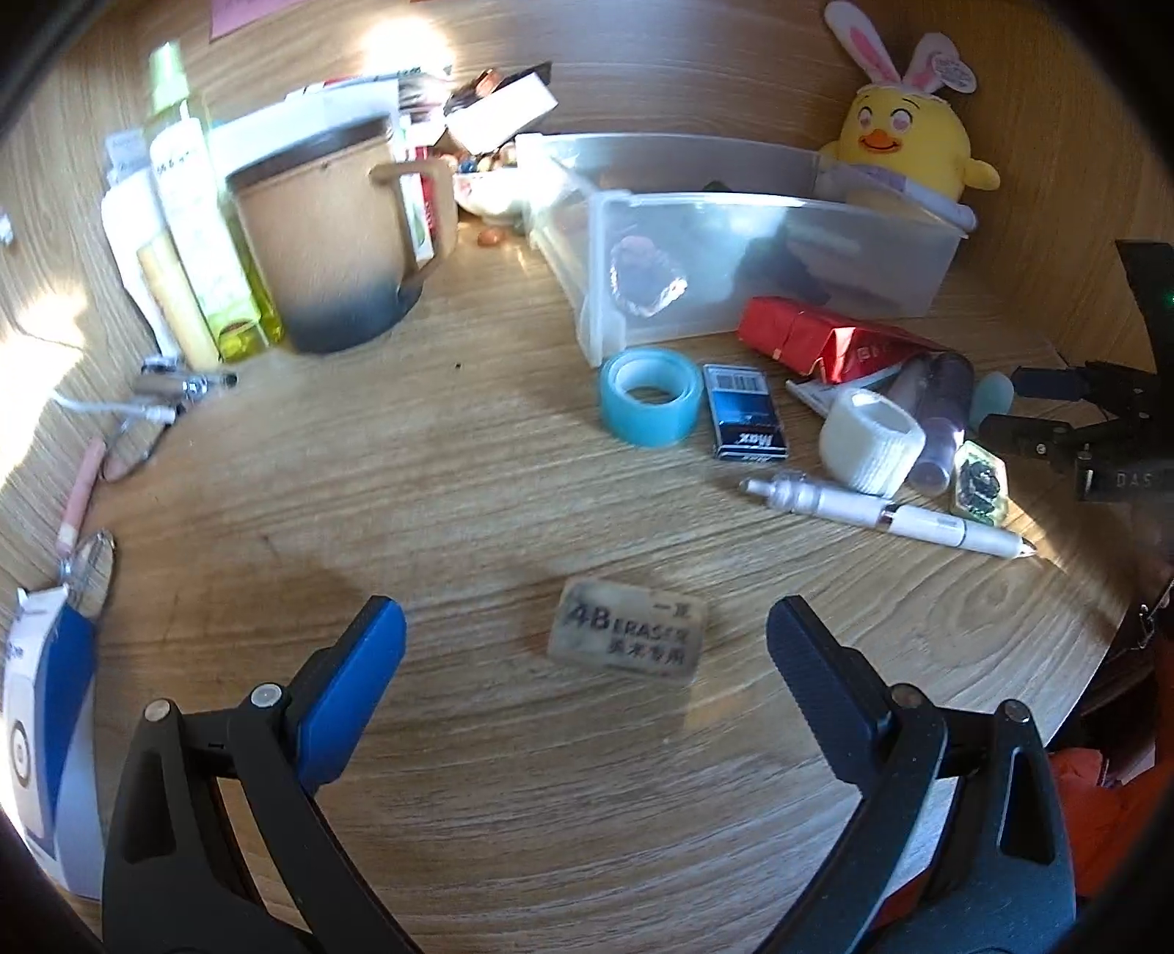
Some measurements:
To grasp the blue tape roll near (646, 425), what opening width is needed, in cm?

3.6 centimetres

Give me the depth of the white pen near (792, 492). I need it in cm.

13.9 centimetres

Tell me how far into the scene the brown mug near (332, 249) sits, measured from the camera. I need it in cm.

16.4 centimetres

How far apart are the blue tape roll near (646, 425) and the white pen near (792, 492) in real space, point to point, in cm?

5.6 centimetres

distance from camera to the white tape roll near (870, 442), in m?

0.130 metres

